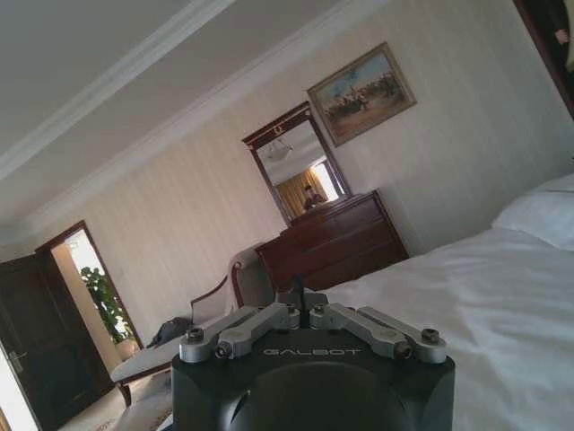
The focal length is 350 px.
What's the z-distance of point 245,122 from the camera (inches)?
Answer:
138.9in
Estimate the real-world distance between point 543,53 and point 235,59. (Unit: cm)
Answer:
249.1cm
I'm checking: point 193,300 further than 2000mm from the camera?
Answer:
yes
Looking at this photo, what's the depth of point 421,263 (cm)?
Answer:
119.9cm
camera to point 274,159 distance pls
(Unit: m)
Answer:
3.444m
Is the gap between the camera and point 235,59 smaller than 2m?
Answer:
no
